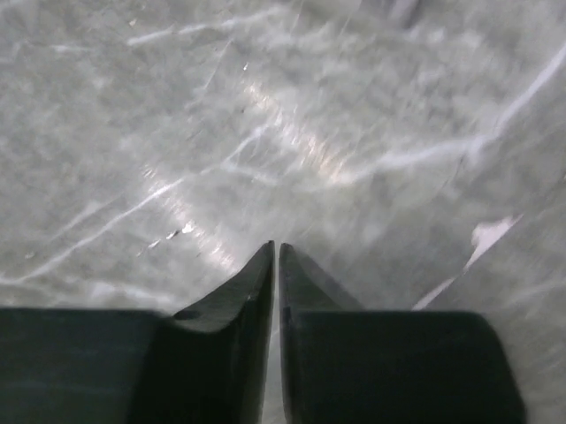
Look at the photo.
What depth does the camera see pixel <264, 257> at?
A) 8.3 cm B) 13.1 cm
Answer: B)
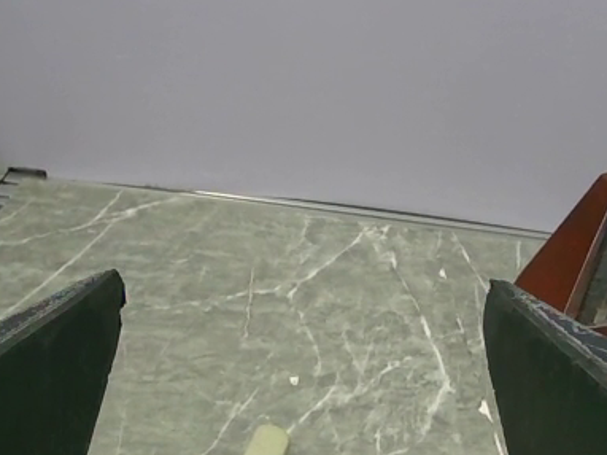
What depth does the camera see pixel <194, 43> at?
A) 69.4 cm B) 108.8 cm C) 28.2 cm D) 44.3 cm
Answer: A)
